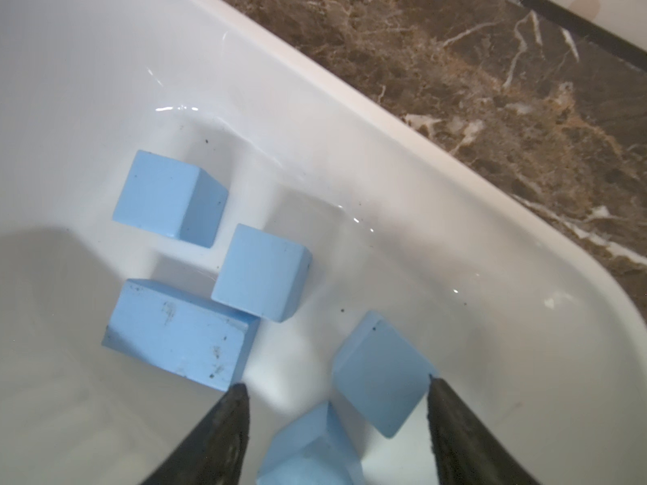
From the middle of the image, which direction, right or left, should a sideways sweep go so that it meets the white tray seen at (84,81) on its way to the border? Left
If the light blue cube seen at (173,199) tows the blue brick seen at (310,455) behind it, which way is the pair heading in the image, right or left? Left
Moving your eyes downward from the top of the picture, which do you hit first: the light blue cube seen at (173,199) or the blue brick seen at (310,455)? The light blue cube
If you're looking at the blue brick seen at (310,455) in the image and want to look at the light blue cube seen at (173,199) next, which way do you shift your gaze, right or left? Left
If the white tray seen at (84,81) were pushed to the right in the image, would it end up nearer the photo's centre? Yes
